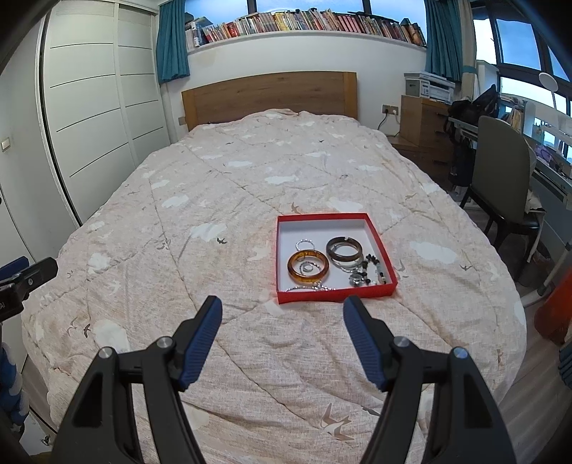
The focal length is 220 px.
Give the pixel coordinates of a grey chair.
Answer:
[501,171]

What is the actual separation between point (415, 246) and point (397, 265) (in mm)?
81

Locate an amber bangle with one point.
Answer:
(292, 272)

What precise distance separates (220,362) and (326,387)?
0.150 metres

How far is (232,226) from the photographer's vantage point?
52.3 centimetres

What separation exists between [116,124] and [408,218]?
5.921 feet

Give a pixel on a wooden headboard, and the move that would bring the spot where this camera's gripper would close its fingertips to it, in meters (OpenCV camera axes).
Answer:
(268, 93), offset (-0.121, -1.292, 1.435)

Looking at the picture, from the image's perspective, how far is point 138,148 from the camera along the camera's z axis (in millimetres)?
1388

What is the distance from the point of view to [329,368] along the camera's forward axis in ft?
0.828

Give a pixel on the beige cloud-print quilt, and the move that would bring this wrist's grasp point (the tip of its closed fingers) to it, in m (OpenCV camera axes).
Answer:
(215,186), offset (-0.239, -0.228, 0.602)

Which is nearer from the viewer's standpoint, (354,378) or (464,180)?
(354,378)

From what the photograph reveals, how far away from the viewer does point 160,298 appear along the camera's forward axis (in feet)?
1.251

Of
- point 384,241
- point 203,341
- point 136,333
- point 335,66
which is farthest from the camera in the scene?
point 335,66

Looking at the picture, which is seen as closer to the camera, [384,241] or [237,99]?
[384,241]

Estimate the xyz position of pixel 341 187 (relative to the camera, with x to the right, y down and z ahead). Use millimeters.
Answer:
(185, -166, 659)

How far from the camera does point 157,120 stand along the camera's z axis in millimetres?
1606

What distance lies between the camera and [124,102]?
1.097 metres

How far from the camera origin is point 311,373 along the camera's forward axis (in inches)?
9.88

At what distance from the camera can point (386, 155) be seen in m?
0.847

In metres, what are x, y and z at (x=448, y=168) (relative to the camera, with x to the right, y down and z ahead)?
(1.454, -0.637, 1.447)

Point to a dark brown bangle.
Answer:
(331,250)

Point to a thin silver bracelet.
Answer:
(306, 245)

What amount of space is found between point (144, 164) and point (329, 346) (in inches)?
55.28
